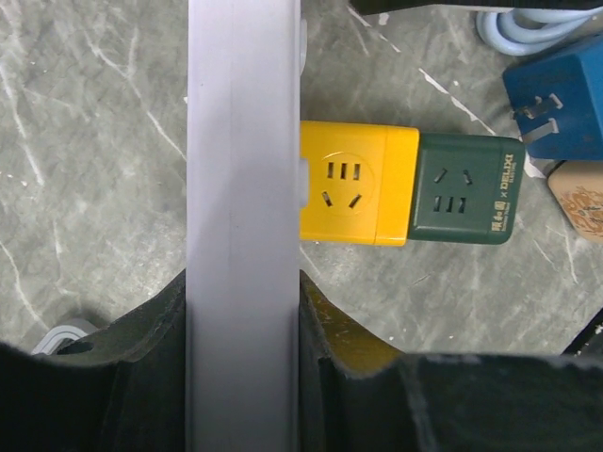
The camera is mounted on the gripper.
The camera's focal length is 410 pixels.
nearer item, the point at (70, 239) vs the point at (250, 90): the point at (250, 90)
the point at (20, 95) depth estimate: 8.8 inches
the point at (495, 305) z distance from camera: 11.8 inches
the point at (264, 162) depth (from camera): 4.1 inches
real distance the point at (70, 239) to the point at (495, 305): 11.5 inches
